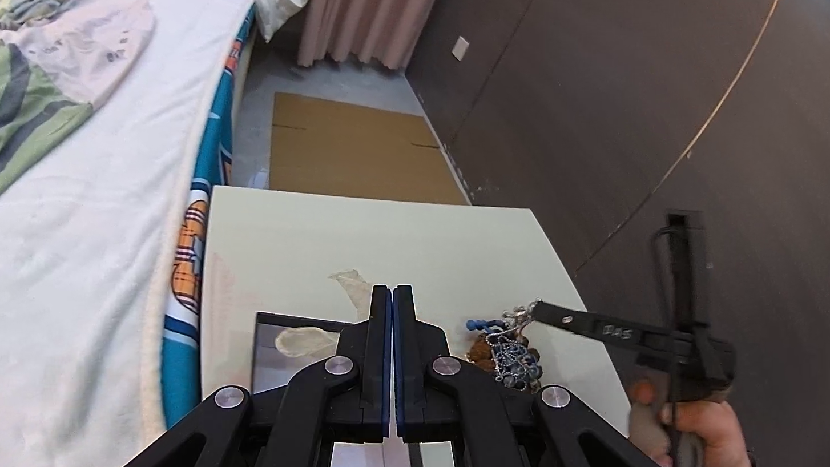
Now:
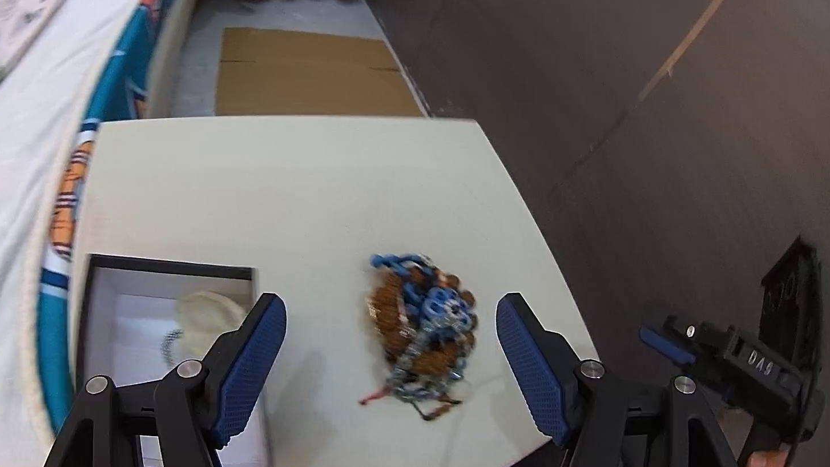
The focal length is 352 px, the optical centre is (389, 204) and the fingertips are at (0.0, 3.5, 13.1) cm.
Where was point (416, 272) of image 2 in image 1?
[501, 334]
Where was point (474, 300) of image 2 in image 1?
[539, 355]
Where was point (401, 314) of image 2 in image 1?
[496, 364]
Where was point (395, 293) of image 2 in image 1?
[488, 349]
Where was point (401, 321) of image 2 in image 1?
[496, 370]
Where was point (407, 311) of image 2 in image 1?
[499, 363]
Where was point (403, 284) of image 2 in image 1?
[493, 343]
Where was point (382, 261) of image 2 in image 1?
[475, 325]
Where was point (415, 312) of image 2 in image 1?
[503, 364]
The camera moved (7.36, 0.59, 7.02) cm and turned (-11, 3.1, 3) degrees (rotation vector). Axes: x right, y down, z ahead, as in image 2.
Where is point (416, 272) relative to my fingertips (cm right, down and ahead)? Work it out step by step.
Same point in image 1: (501, 334)
Lens distortion: too large to triangulate
Depth by eye ≈ 26.1 cm
Right of the camera = (x - centre x) × depth / focal length = (416 - 389) × 26.1 / 352 = 2.0 cm
Down from the camera = (y - centre y) × depth / focal length = (272 - 204) × 26.1 / 352 = 5.0 cm
From the fingertips = (right, down, depth) - fingertips = (2.0, 5.0, 26.1) - (0.0, 3.5, 13.1) = (2.0, 1.5, 13.0) cm
Between the fingers? no
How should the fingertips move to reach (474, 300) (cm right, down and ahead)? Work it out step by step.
Same point in image 1: (539, 355)
Lens distortion: too large to triangulate
Depth by eye ≈ 27.6 cm
Right of the camera ≈ 7.0 cm
Down from the camera ≈ 7.9 cm
From the fingertips = (right, down, depth) - fingertips = (7.0, 7.9, 27.6) - (0.0, 3.5, 13.1) = (7.0, 4.4, 14.5) cm
Between the fingers? no
